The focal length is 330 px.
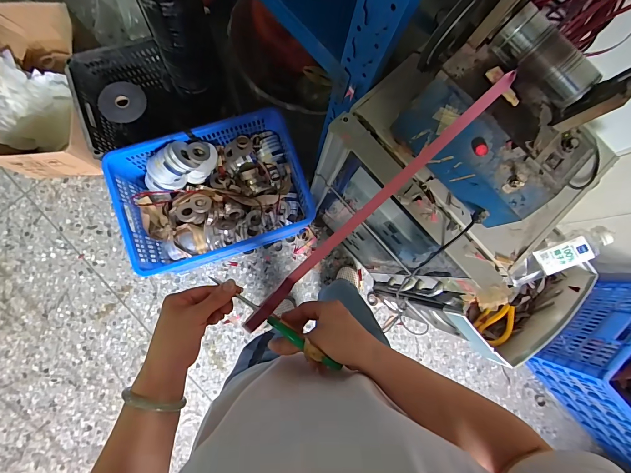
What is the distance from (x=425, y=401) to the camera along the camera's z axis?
36.8 cm

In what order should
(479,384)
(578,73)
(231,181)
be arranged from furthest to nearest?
1. (479,384)
2. (231,181)
3. (578,73)

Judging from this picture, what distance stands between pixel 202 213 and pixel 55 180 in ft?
2.160

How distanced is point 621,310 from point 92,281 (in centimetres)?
204.4

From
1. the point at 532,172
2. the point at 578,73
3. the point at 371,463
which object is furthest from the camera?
the point at 532,172

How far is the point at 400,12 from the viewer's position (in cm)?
42.4

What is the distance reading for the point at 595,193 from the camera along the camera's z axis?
44.10 inches

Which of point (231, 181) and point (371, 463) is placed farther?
point (231, 181)

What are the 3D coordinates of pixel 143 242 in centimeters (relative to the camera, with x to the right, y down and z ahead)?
(-58.7, 1.9, 112.3)

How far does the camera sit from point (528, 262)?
0.761 meters

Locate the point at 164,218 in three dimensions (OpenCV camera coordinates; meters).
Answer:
(-0.541, -0.064, 1.174)

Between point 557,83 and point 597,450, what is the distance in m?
1.857

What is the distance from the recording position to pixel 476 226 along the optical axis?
24.06 inches

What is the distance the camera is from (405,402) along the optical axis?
369 millimetres

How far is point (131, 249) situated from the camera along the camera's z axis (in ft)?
3.317

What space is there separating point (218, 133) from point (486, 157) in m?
0.909

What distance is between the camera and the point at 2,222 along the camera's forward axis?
1.285 m

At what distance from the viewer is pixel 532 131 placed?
41.4 cm

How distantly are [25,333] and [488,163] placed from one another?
64.00 inches

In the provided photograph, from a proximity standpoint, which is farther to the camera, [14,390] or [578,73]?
[14,390]

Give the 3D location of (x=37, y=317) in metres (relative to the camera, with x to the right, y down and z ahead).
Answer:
(-1.063, 0.310, 1.258)

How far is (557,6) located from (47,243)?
1.672 m

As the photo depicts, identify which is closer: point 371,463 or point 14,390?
point 371,463
